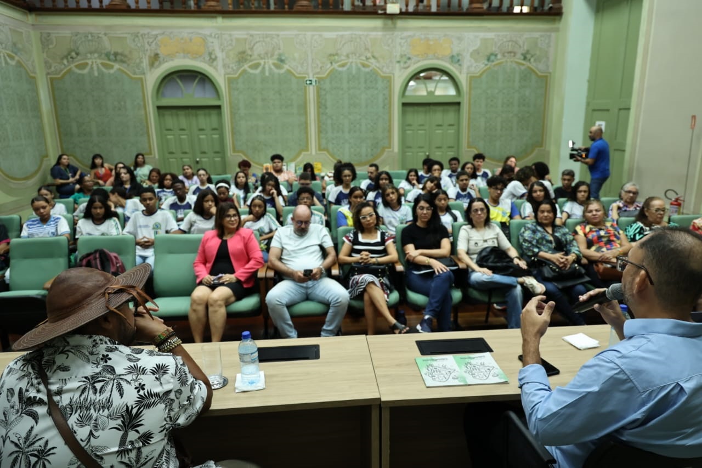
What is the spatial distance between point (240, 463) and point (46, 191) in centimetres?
523

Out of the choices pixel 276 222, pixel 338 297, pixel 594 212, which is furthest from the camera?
pixel 276 222

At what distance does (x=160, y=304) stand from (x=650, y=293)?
315 cm

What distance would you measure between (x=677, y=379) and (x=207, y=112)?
30.0ft

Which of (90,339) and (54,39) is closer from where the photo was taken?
(90,339)

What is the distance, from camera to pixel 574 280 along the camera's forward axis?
376 cm

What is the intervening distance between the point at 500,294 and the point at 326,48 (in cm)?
682

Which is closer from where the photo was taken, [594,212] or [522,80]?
[594,212]

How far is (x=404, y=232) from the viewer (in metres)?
3.98

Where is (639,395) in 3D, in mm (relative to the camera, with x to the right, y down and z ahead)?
(729, 408, 1215)

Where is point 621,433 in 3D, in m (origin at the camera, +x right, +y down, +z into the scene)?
(0.70, 0.52, 1.25)

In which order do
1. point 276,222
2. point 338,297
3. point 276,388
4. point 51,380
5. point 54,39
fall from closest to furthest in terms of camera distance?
point 51,380 < point 276,388 < point 338,297 < point 276,222 < point 54,39

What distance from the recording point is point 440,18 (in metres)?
9.03

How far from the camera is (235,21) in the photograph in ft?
28.5

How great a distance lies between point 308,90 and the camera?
918 centimetres

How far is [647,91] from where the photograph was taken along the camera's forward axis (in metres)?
6.75

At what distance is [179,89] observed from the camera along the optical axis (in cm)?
902

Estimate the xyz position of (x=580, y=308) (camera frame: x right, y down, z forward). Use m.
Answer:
(0.88, 0.29, 1.85)

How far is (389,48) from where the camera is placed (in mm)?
9094

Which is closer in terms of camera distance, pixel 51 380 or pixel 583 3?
pixel 51 380

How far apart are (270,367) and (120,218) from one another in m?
3.61

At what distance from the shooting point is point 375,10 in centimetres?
887

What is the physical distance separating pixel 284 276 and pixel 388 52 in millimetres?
6717
